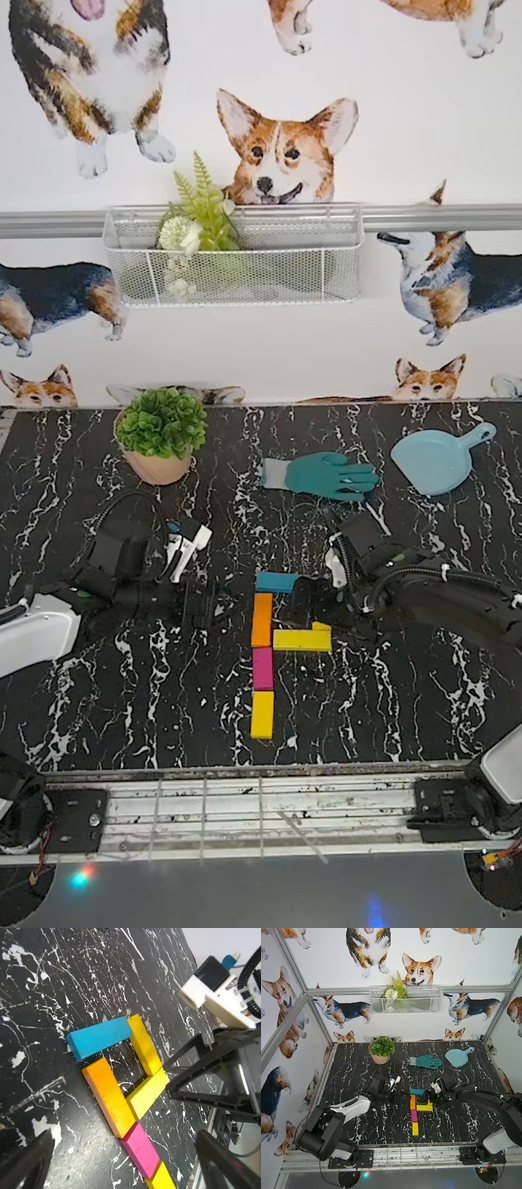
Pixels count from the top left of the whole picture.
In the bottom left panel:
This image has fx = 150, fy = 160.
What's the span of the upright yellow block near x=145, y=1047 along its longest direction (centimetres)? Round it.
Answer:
close to 9 centimetres
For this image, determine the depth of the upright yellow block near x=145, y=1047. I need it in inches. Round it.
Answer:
Roughly 9 inches from the viewpoint.
